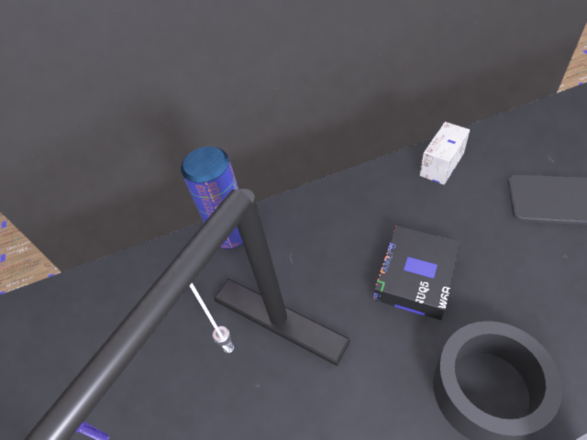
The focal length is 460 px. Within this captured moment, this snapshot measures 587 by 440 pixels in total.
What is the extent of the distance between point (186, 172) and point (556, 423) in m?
0.43

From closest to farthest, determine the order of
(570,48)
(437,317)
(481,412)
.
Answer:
1. (481,412)
2. (437,317)
3. (570,48)

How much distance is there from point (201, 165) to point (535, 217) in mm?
397

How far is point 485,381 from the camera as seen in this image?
449 millimetres

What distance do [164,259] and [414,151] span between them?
0.37 m

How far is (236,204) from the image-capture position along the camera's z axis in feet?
1.07

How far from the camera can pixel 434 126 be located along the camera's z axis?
45.57 inches

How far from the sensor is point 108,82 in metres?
0.77

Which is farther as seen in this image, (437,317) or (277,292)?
(437,317)

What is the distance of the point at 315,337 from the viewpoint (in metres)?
0.48

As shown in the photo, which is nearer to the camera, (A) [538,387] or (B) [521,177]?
(A) [538,387]

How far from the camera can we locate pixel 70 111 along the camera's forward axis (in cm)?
77.9

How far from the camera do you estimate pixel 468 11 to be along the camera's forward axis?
92.9 centimetres

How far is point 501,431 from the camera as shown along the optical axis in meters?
0.38

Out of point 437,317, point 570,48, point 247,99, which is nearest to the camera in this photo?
point 437,317

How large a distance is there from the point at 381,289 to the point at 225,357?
18.4 centimetres

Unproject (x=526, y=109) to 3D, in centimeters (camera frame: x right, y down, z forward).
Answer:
(34.4, -16.3, 67.3)

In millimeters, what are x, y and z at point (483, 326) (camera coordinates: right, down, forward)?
(181, 101, 433)

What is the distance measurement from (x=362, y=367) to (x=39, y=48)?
651 millimetres

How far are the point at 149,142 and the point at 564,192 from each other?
702mm

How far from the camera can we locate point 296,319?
1.633 feet

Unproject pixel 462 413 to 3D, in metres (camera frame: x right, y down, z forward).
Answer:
(0.144, 0.166, 0.390)
